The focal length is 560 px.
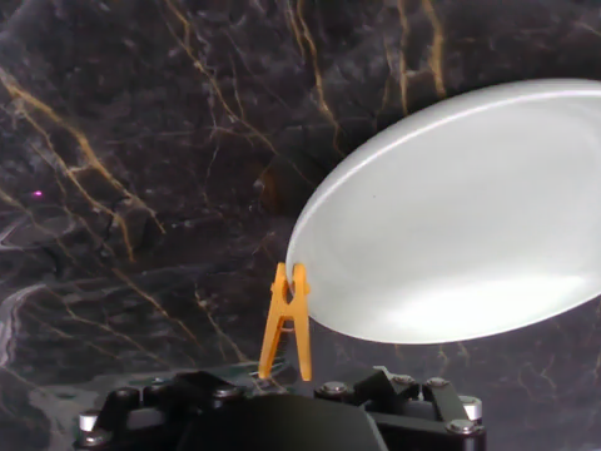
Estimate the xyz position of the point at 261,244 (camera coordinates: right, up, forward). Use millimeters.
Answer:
(-21, -11, 306)

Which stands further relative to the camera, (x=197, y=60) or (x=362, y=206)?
(x=362, y=206)

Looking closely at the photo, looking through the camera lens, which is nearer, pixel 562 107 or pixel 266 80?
pixel 266 80

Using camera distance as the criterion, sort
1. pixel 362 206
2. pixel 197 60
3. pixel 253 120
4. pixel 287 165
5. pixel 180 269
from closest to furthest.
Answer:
pixel 197 60 → pixel 253 120 → pixel 287 165 → pixel 362 206 → pixel 180 269

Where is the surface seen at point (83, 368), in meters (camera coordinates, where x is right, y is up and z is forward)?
(-0.145, -0.095, 0.376)

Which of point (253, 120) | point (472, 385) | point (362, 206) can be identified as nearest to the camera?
point (253, 120)

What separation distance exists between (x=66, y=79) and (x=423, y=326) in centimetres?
24.0

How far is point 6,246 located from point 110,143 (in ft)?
0.290

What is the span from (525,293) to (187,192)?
21.1 cm

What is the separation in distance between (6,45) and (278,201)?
13.4 cm

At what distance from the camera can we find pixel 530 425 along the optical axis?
0.566 m

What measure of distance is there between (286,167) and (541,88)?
0.369 ft

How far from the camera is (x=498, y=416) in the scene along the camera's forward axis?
1.763 ft

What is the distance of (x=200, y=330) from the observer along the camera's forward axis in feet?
1.185

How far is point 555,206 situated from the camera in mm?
307

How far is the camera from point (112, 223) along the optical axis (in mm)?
278

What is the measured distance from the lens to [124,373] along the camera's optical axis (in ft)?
1.275

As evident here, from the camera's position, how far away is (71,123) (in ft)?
0.756

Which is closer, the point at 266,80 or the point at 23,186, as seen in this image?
the point at 266,80

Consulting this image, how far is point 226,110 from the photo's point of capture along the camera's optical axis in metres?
0.236

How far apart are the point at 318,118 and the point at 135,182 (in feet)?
0.292

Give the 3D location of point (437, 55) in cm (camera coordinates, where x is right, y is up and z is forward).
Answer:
(5.5, 6.8, 22.9)

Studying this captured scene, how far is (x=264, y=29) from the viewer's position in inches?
8.26
